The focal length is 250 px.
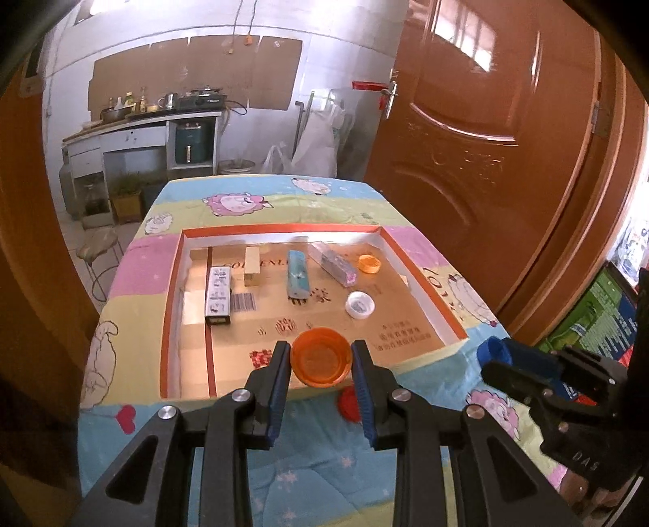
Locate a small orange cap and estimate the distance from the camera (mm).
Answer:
[369, 264], 334 mm

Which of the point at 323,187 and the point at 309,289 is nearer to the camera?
the point at 309,289

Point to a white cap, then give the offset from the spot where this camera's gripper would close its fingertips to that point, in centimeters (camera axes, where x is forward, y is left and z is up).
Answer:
(359, 305), offset (14.8, -4.2, 1.0)

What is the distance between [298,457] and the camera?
0.512 ft

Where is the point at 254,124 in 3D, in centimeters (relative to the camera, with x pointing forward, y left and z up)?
(161.3, 53.1, 124.8)

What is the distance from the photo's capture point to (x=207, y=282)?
267mm

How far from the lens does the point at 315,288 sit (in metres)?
0.29

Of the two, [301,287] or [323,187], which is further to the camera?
[323,187]

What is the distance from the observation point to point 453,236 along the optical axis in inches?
26.92

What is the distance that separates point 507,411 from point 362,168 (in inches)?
62.12

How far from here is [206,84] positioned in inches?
50.42

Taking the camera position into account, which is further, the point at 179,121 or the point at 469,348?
the point at 179,121

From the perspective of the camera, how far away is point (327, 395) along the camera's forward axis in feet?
0.66

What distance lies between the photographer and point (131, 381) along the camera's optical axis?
160 millimetres

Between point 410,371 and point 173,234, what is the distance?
37.2cm

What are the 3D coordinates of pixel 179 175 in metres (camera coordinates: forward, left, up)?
(1.375, 0.976, 0.735)

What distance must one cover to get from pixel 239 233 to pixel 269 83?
6.248ft

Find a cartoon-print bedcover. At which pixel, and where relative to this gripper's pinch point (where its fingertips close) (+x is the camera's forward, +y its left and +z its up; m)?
(252,203), offset (0.313, 0.134, 0.187)

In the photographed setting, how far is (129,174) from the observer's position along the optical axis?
1.32m

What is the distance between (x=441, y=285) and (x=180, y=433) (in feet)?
1.25

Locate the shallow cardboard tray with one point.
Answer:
[422,357]

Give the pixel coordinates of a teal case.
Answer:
(297,275)

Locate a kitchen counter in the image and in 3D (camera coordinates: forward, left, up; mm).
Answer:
(142,123), at (959, 1078, 958)
